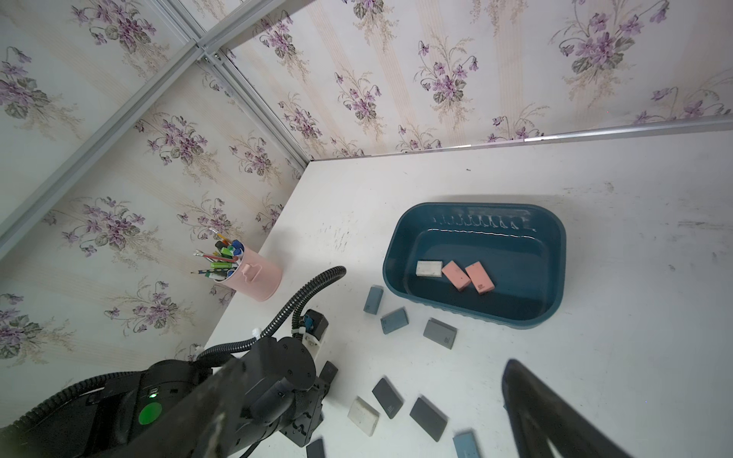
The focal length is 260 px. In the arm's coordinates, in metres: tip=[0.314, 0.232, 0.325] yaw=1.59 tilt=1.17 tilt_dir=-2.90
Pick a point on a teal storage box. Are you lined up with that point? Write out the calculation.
Teal storage box: pixel (495, 245)
Where the gripper would land if it went straight down: (488, 421)
Offset right in the image ~ 0.070 m
Offset up in the image ~ 0.220 m
Image right, in the arm's axes = (cos(yaw), sin(yaw)) = (cos(1.59), sin(1.59)) = (-0.019, 1.000)
Image up, in the arm's axes = (-sin(yaw), cos(yaw)) = (-1.000, -0.019)
Move = offset right * image right + offset up * image up = 0.070 * (-0.019, 1.000) + 0.220 * (-1.000, -0.019) = (-0.221, 0.066) m
New position = tip + move = (0.314, 0.232) + (-0.221, 0.066) = (0.093, 0.298) m
Length of the move = sqrt((-0.221)**2 + 0.066**2) = 0.231 m
Lined up (within 0.02 m)? 0.231 >= 0.02, so no
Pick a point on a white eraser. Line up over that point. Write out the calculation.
White eraser: pixel (428, 268)
Where the gripper would land if it went straight down: (488, 421)
Offset right in the image ~ -0.042 m
Offset up in the image ~ 0.204 m
Image right, in the arm's axes = (cos(yaw), sin(yaw)) = (cos(1.59), sin(1.59)) = (-0.019, 1.000)
Image up, in the arm's axes = (-sin(yaw), cos(yaw)) = (-1.000, -0.019)
Move = offset right * image right + offset up * image up = -0.042 * (-0.019, 1.000) + 0.204 * (-1.000, -0.019) = (-0.203, -0.046) m
New position = tip + move = (0.314, 0.232) + (-0.203, -0.046) = (0.111, 0.186) m
Length of the move = sqrt((-0.203)**2 + (-0.046)**2) = 0.208 m
Lined up before the move (within 0.02 m)? 0.208 >= 0.02, so no
